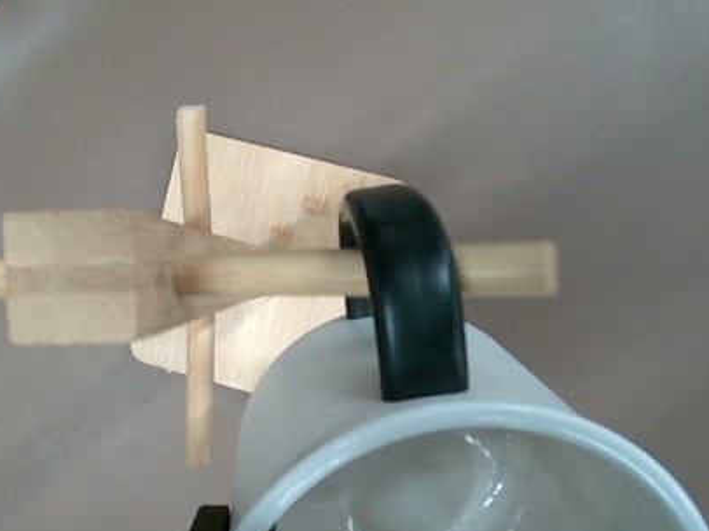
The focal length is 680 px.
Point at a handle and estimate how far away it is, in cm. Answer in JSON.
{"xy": [414, 304], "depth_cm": 11.9}
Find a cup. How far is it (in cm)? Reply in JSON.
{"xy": [465, 496], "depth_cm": 19.8}
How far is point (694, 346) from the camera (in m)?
0.44
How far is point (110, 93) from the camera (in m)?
0.47
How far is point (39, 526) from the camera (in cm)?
49.3
